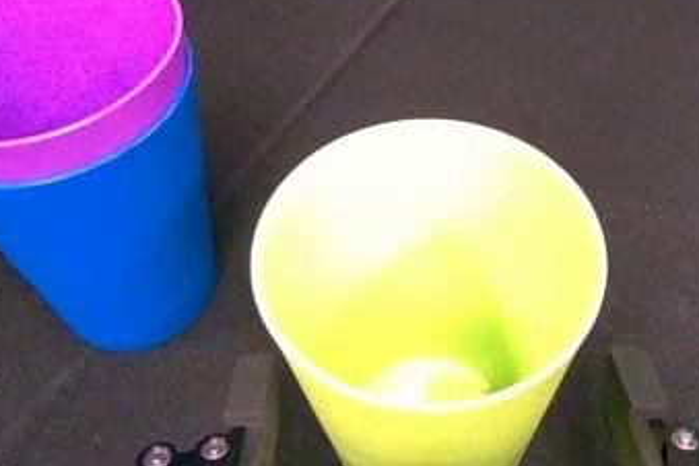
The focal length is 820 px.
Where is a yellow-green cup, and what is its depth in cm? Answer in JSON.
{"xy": [429, 256], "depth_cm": 19.2}
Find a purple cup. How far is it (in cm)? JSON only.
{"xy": [21, 81], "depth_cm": 20.5}
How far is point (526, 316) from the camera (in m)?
0.183
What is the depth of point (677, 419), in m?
0.206
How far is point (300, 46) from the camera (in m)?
0.318
